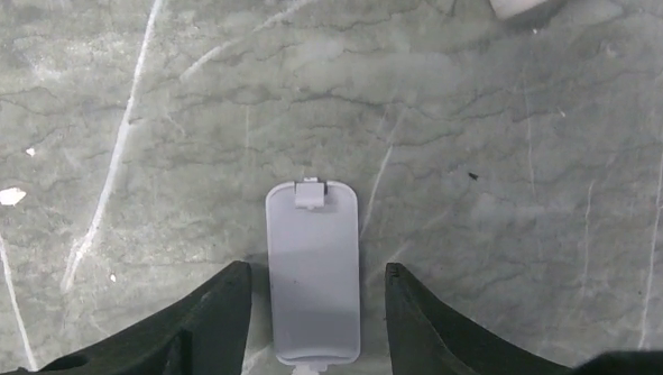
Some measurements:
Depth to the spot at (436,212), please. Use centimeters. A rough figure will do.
about 15 centimeters
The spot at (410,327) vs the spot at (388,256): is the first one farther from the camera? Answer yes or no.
no
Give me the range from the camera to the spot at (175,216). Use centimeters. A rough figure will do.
about 15 centimeters
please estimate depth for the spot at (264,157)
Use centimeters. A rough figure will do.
about 15 centimeters
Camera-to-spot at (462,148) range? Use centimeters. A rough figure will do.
about 15 centimeters
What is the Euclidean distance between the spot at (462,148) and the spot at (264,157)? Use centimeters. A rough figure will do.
about 6 centimeters
